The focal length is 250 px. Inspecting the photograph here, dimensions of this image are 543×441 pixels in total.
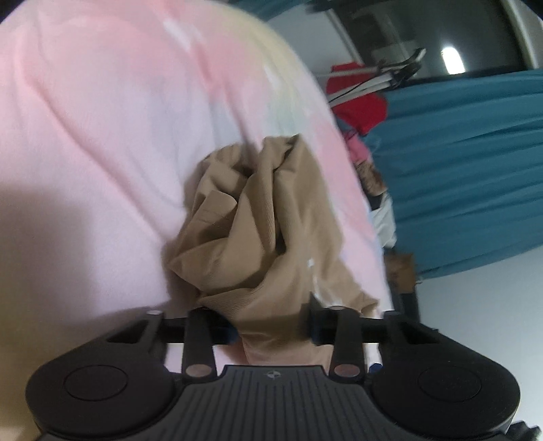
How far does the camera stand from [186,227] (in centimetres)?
13.1

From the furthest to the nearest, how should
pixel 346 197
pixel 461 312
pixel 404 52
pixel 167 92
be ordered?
pixel 461 312, pixel 404 52, pixel 346 197, pixel 167 92

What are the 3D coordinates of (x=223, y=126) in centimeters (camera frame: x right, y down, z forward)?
(-4.5, -9.7, 20.4)

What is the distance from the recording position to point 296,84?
1.381 feet

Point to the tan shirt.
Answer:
[267, 216]

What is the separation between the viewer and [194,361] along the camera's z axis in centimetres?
6.5

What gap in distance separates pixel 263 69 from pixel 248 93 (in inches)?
3.51

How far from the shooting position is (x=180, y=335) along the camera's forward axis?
9.1cm

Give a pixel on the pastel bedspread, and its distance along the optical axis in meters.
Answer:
[101, 135], 0.101 meters

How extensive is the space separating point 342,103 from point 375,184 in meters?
0.47

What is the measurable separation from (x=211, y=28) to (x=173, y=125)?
185 mm

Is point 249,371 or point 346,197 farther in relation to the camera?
point 346,197

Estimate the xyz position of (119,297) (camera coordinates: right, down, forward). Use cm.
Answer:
(-7.2, 2.8, 10.0)

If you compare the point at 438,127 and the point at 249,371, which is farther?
the point at 438,127

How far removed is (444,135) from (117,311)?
180.5 cm

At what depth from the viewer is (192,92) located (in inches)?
6.82

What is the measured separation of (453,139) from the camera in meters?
1.26

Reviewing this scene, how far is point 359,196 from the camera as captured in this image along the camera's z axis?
62.9 centimetres

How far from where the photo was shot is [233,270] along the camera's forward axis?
116mm
